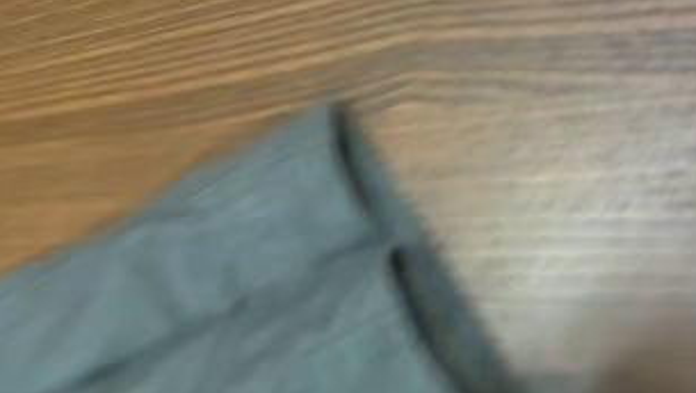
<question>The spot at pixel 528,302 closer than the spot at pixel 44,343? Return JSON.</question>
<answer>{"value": true}</answer>
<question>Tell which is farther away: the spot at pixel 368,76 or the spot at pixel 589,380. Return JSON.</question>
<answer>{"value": "spot at pixel 368,76"}</answer>
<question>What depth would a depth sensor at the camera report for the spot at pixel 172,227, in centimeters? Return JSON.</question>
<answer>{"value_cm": 27}</answer>
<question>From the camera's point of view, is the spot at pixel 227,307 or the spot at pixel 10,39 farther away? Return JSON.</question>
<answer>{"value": "spot at pixel 10,39"}</answer>
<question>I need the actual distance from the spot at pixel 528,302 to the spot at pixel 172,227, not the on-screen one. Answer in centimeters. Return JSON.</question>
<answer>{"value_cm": 12}</answer>
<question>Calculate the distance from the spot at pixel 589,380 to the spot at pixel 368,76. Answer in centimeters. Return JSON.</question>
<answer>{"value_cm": 11}</answer>
